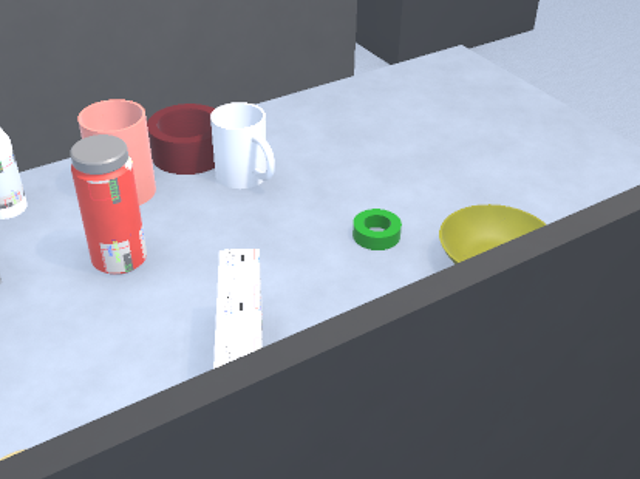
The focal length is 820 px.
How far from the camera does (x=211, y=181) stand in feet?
3.484

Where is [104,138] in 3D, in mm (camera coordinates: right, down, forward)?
(-225, -105, 857)

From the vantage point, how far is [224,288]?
0.763 metres

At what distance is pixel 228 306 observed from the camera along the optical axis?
74.2 centimetres

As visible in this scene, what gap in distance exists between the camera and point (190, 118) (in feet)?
3.686

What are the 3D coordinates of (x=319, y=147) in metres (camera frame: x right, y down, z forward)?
(-0.001, -0.126, 1.131)

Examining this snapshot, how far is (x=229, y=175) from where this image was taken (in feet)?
3.410

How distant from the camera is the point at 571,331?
0.581 m

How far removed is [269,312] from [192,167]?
0.288 metres

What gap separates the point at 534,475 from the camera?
693mm

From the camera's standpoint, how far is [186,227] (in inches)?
38.69

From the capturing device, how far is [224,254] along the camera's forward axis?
0.803m

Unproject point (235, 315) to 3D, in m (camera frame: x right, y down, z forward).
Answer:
(-0.076, 0.069, 0.733)
